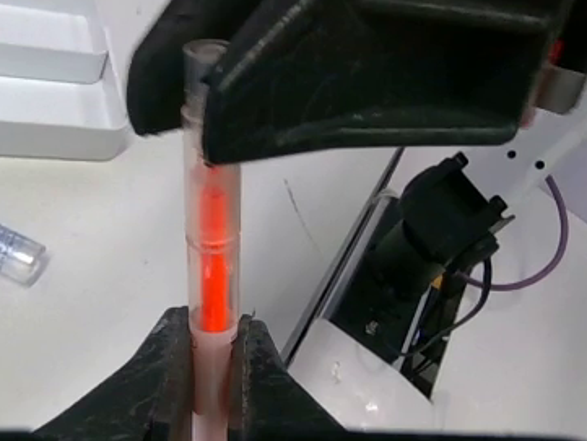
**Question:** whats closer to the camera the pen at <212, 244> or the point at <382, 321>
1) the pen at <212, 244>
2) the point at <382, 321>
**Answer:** 1) the pen at <212, 244>

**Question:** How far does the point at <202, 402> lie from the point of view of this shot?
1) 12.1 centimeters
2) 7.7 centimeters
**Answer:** 1) 12.1 centimeters

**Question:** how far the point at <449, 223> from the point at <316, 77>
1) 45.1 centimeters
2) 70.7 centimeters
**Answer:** 1) 45.1 centimeters

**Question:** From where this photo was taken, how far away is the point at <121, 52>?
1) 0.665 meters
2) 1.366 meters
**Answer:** 1) 0.665 meters

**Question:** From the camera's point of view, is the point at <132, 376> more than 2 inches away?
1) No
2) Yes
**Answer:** 2) Yes

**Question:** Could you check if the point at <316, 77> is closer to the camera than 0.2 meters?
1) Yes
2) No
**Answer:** 1) Yes

